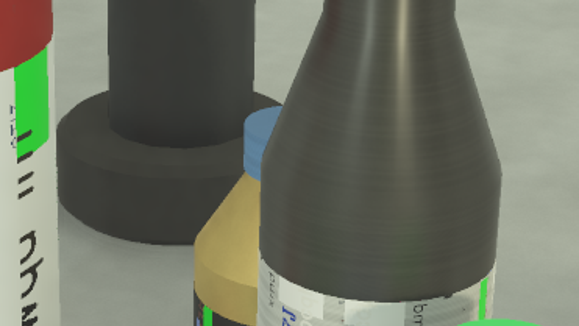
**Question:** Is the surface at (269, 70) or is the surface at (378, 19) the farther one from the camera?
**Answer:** surface at (269, 70)

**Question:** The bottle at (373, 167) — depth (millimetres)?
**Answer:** 416

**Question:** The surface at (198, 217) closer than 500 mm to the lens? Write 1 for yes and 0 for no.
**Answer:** 0

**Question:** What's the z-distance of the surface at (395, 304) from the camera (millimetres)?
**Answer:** 426

